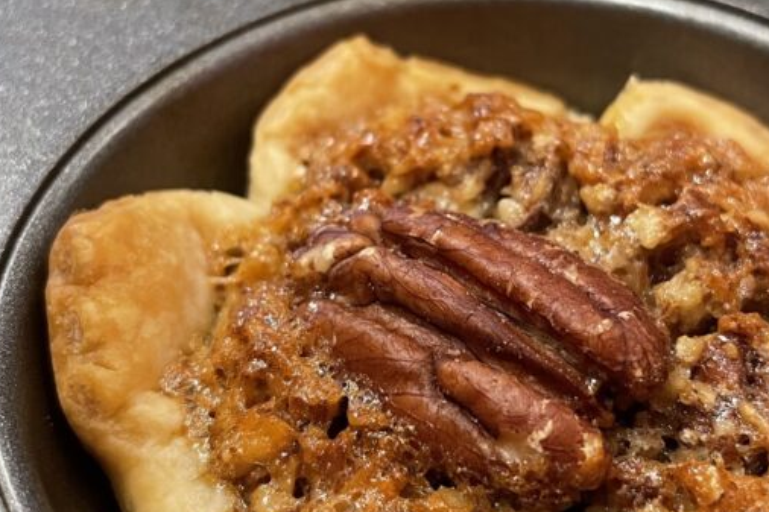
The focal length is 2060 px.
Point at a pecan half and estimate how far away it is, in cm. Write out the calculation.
Pixel: (485, 341)
Edges: (306, 242), (639, 398)
Size in pixels = √((639 - 306)² + (398 - 242)²) = 368 px
Physical size ≈ 2.5 cm
Distance from the camera = focal length · physical size / size in pixels = 2060 · 2.5 / 368 = 14.0 cm
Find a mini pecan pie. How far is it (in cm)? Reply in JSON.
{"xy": [517, 415], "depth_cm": 13.6}
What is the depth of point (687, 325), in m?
0.149
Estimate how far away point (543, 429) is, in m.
0.135
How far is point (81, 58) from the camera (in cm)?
16.4
